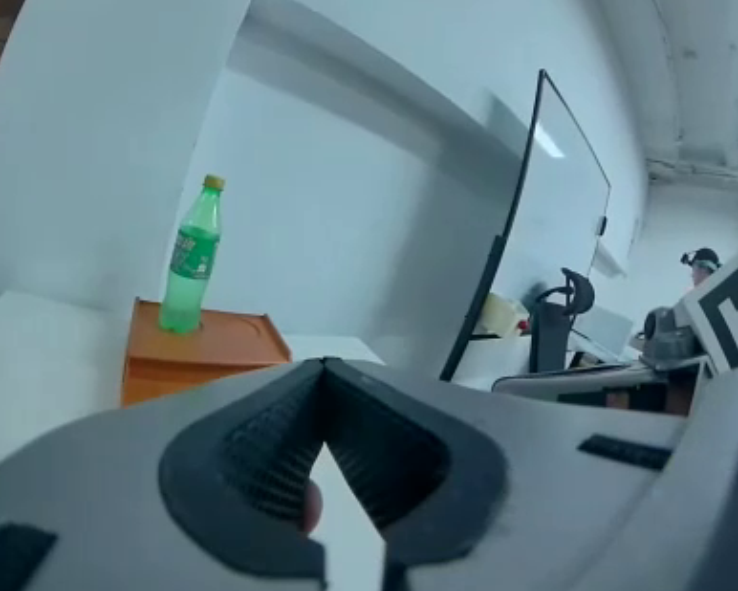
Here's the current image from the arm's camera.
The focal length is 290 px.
How far into the scene is the point at <505, 230>, counting from the camera? Reply in plain English.
Answer: The z-distance from the camera to the point at <505, 230> is 834 millimetres.
Need depth of the point at <412, 310> from the camera. Reply in plain English.
Answer: The estimated depth of the point at <412, 310> from the camera is 1169 millimetres.
I want to know how far the point at <276, 461> is from the camera. Reply in plain English.
Answer: The range from the camera to the point at <276, 461> is 87 millimetres.
Please compare the point at <67, 402> and the point at <431, 175> and say which is nearer to the camera. Reply in plain English.
Answer: In this photo, of the point at <67, 402> and the point at <431, 175>, the one closer to the camera is the point at <67, 402>.
Which object lies further away from the lens, the point at <157, 240> or the point at <469, 326>? Reply in plain English.
Answer: Of the point at <157, 240> and the point at <469, 326>, the more distant from the viewpoint is the point at <469, 326>.
Tell me the distance between the point at <157, 240> and the point at <276, 461>. Reply in plain English.
Answer: The vector from the point at <157, 240> to the point at <276, 461> has a length of 498 millimetres.
Give the 3D distance separating the point at <431, 175> and the point at <67, 402>. Reply in plain English.
Answer: The straight-line distance between the point at <431, 175> and the point at <67, 402> is 1070 millimetres.
